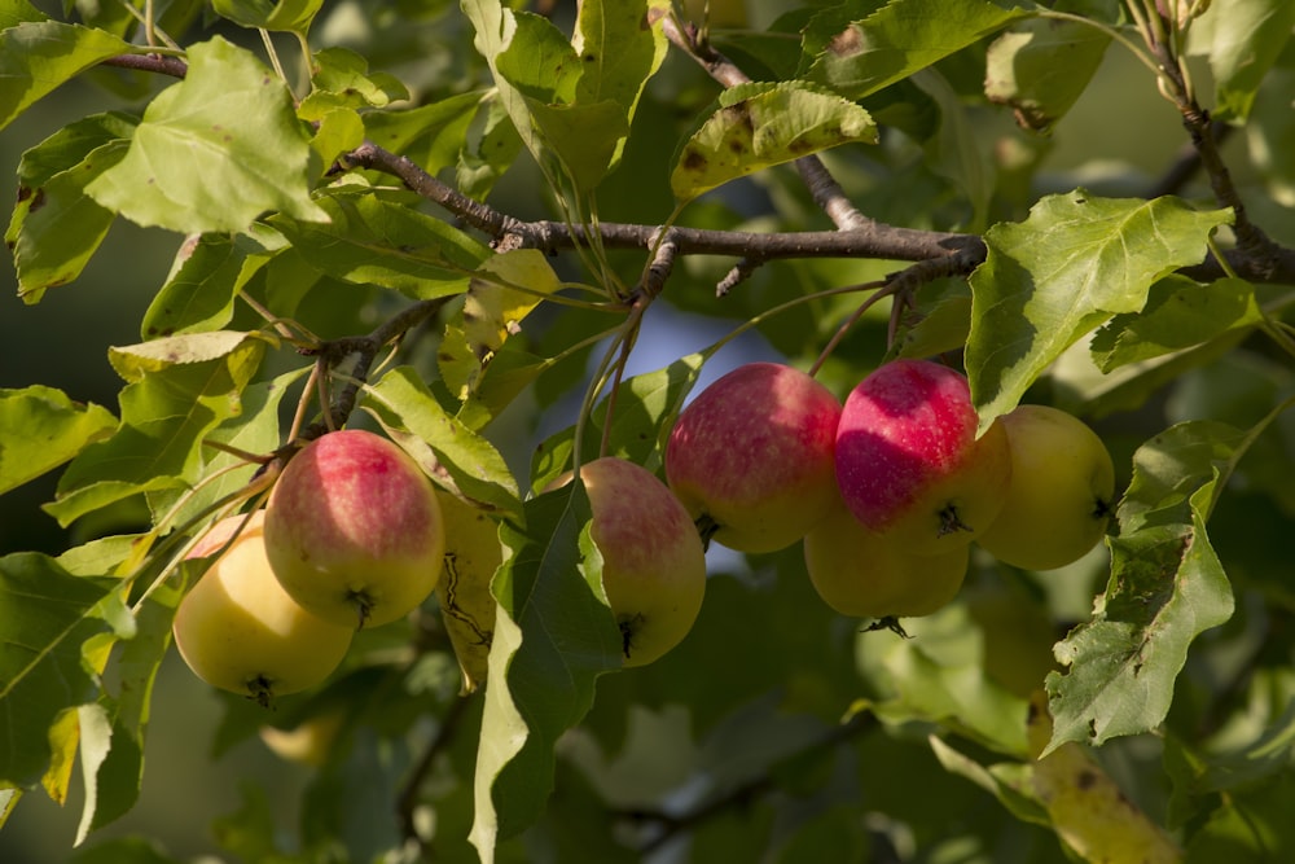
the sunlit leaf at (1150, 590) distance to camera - 478 millimeters
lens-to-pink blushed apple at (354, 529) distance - 462 millimeters
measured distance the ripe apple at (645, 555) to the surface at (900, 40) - 145 millimeters
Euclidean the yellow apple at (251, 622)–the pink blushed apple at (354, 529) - 44 millimeters
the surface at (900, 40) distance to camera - 528 millimeters
